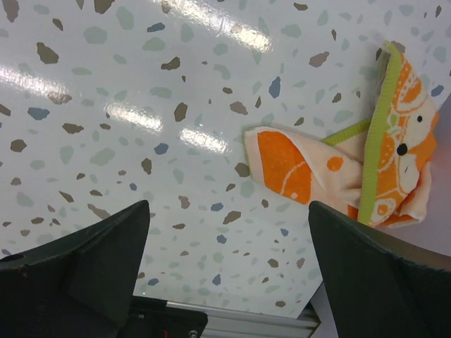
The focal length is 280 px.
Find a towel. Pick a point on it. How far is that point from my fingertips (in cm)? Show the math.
Where the fingertips would meet: at (228, 206), depth ~ 14.9 cm
Towel: at (368, 170), depth ~ 32.8 cm
Forward = object depth - fingertip depth = 32.8 - 14.9 = 17.9 cm
Right of the fingertips ~ 16.5 cm
Down from the fingertips ~ -2.1 cm
Distance = sqrt(forward**2 + right**2 + down**2) = sqrt(17.9**2 + 16.5**2 + (-2.1)**2) = 24.4 cm
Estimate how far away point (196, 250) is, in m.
0.371
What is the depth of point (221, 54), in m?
0.271
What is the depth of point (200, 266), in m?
0.384
